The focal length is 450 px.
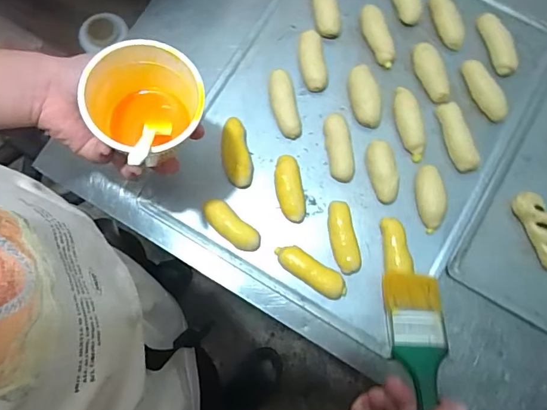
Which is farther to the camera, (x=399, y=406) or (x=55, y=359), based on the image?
(x=399, y=406)

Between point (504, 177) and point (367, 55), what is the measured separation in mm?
213

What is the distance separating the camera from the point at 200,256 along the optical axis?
0.50 metres

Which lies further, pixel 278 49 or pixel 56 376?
pixel 278 49

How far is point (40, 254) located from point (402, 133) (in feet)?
1.29

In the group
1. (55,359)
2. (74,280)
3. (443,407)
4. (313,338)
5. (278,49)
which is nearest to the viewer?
(55,359)

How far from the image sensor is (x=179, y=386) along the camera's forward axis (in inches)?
17.57

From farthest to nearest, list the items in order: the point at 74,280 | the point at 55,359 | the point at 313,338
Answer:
1. the point at 313,338
2. the point at 74,280
3. the point at 55,359

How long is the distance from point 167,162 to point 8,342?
0.683ft

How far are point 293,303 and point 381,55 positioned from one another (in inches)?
11.99

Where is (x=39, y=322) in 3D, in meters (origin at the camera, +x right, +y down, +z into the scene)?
(-0.131, 0.066, 0.250)

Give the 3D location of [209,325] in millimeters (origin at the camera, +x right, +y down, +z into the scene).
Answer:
(-175, 327, 1224)

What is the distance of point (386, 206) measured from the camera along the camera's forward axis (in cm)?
50.6

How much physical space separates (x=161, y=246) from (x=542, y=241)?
415 millimetres

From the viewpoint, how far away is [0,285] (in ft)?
0.77

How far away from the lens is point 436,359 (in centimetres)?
40.1

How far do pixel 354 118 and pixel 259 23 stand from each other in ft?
0.55

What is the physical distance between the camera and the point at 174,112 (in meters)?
0.43

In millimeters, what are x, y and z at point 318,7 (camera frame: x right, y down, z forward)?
(53, -237, 537)

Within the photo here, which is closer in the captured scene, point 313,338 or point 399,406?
point 399,406

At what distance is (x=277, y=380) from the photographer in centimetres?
117.7

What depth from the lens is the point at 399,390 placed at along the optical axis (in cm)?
38.0

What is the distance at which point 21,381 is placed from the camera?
234 millimetres
